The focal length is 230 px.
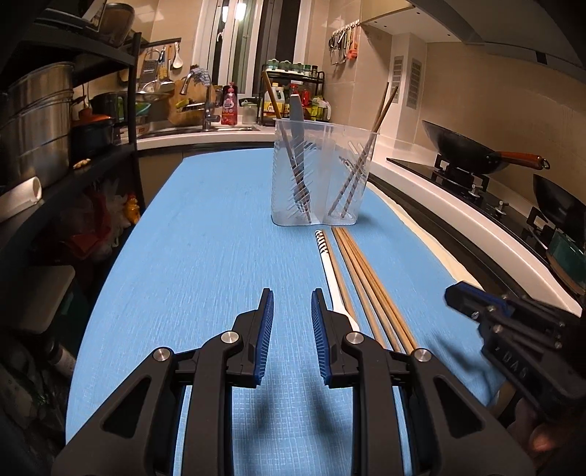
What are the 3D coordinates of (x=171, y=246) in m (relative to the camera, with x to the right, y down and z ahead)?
(-0.158, 0.010, 0.264)

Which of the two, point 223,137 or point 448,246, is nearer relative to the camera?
point 448,246

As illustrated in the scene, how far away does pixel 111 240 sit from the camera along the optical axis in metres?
0.657

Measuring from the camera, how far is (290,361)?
15.7cm

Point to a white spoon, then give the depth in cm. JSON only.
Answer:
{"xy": [328, 264], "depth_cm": 25.9}

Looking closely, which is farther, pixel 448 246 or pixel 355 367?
pixel 448 246

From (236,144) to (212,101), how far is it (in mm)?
551

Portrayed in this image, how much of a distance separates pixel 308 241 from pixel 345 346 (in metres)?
0.236

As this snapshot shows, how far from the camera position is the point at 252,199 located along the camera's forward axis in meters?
0.406

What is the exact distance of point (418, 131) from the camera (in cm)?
101.1

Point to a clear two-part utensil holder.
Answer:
(322, 176)

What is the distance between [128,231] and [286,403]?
0.987 metres

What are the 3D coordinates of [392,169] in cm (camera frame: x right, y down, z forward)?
(27.2, -18.8, 55.2)

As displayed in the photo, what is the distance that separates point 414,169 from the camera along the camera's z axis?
1.887ft

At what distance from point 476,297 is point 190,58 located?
1.655 meters

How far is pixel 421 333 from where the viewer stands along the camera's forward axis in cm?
18.3

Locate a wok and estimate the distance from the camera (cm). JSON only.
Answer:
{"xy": [473, 154], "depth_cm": 44.7}

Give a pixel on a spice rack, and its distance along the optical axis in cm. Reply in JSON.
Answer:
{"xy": [294, 74], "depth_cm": 112.7}

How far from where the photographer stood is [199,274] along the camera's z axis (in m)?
0.229

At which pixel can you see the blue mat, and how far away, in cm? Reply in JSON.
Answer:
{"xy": [201, 256], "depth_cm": 25.4}

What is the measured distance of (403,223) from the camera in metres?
0.389

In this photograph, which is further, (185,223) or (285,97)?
(285,97)
